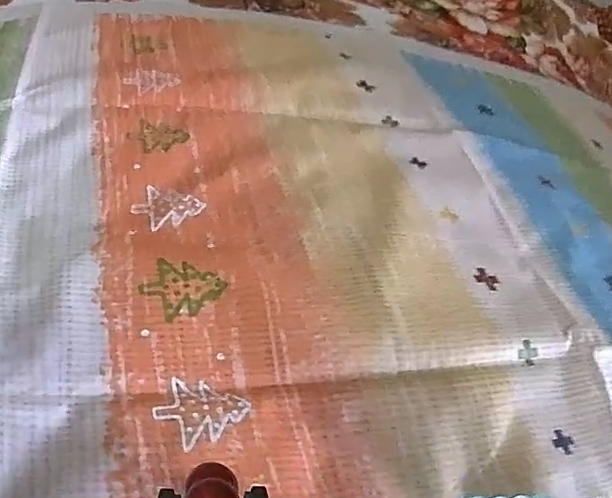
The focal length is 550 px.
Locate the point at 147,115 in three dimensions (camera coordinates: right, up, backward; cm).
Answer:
(-10.7, 9.7, -37.0)

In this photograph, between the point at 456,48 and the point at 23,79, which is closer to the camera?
the point at 23,79

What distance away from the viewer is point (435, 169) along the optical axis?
0.42 m

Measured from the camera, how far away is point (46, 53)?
40.6cm

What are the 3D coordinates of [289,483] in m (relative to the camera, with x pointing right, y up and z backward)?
(-0.005, -0.096, -0.213)

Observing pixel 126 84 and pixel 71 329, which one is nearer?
pixel 71 329

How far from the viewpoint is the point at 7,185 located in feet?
0.95

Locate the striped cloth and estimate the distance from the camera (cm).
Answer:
(23, 285), 24.4 cm

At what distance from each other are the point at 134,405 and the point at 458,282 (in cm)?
20.7

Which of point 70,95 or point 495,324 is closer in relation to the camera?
point 495,324

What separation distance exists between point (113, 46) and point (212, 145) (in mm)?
161

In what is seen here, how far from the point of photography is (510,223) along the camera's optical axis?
1.310 feet

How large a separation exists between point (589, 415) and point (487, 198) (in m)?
0.18

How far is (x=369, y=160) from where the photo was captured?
1.308 feet

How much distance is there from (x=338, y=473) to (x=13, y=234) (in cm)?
20.6

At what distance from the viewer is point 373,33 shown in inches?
24.04

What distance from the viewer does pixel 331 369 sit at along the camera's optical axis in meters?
0.26

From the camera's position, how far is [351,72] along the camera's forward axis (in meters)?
0.51
